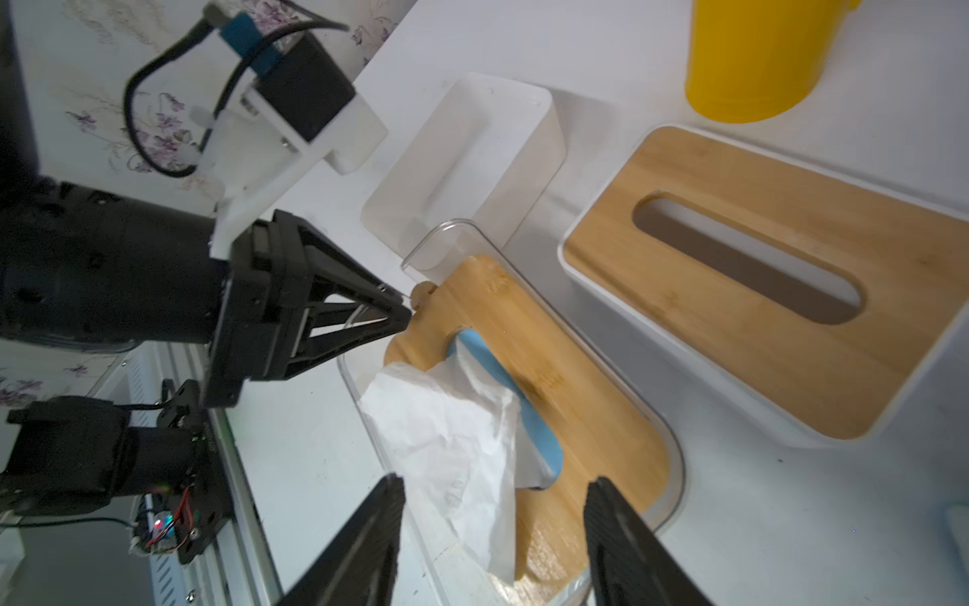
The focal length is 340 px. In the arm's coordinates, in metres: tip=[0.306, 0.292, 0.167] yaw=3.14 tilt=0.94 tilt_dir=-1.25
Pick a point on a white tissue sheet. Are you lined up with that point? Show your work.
White tissue sheet: at (445, 415)
Where the gripper would land if lowered vertically: (559, 481)
Gap right in the picture ≈ -0.049 m
Gap up in the picture ≈ 0.028 m
Picture right, in the arm's axes = (cos(yaw), sin(yaw)) = (cos(3.14), sin(3.14)) = (-1.000, 0.002)
Picture up, in the arm's axes = (-sin(yaw), cos(yaw)) = (-0.002, -1.000)
Move = gap right × picture right + gap up × picture up = -0.049 × (-1.000, 0.002) + 0.028 × (-0.002, -1.000) = (0.049, -0.028) m
New position = tip + move = (0.306, 0.292) + (0.049, -0.028) = (0.355, 0.264) m
Length of the move = √(0.049² + (-0.028)²) = 0.056 m
Lined up (within 0.02 m)? 0.056 ≥ 0.02, so no
